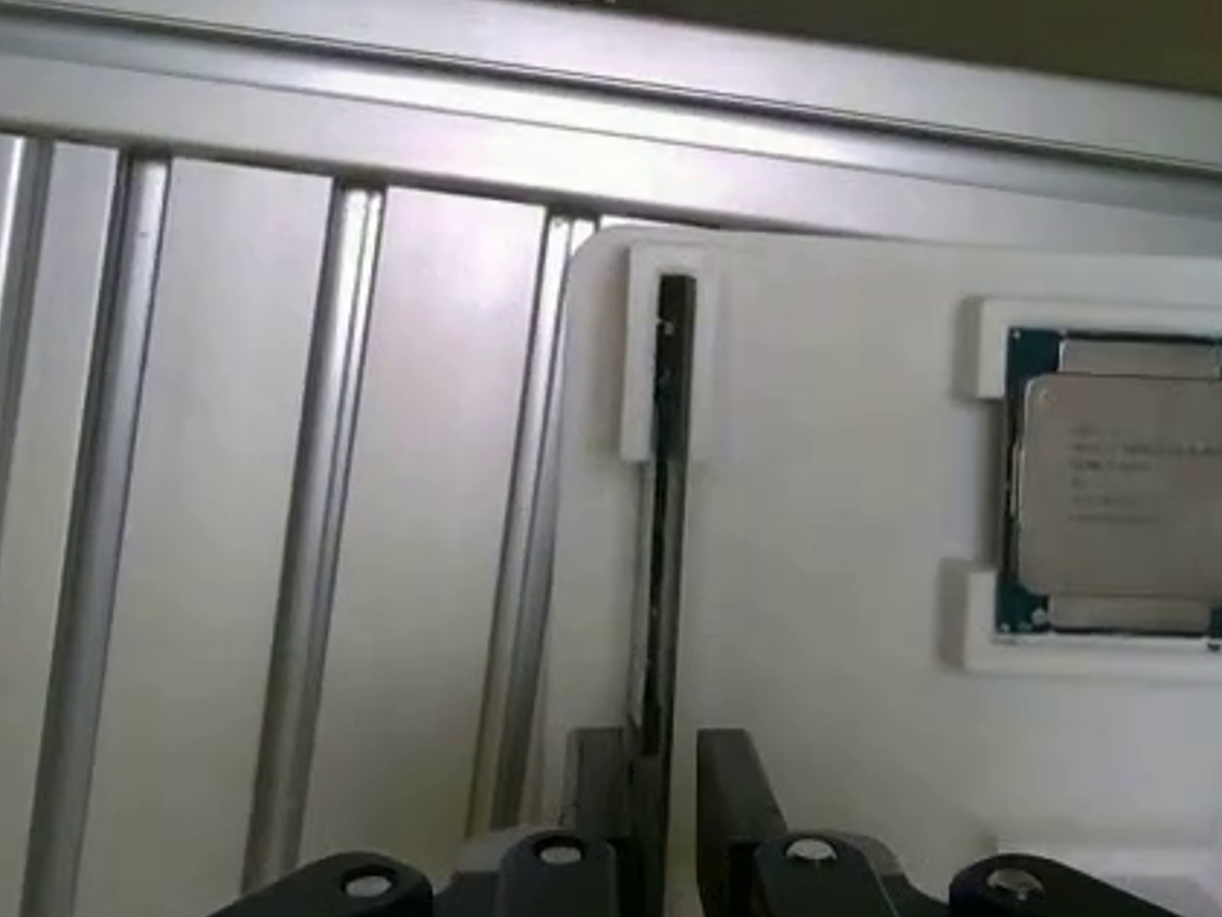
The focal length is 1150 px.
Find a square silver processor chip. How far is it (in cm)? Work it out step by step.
Pixel: (1139, 471)
Edges: (1133, 628), (1142, 378)
Apparent size = sqrt((1142 - 1133)**2 + (628 - 378)**2) = 250 px
True size ~ 4.2 cm
Distance = focal length * true size / apparent size = 1150 * 4.2 / 250 = 19.3 cm
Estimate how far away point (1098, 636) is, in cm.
19.3
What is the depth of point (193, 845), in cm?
20.6
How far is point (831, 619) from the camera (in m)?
0.20
